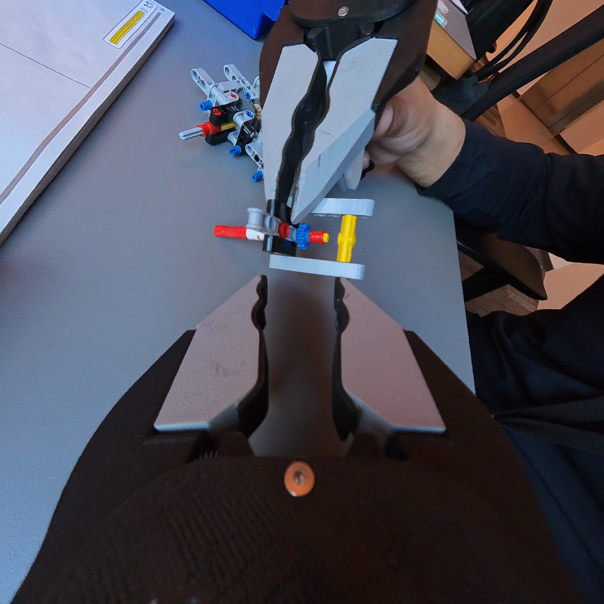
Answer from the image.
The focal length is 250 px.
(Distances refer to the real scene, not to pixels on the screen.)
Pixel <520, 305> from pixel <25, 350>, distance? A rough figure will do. 244 cm or so.
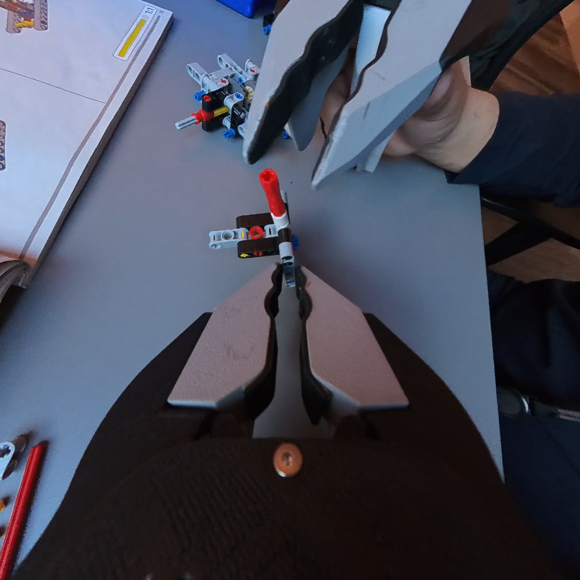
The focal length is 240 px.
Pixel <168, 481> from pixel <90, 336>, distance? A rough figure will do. 13 cm or so.
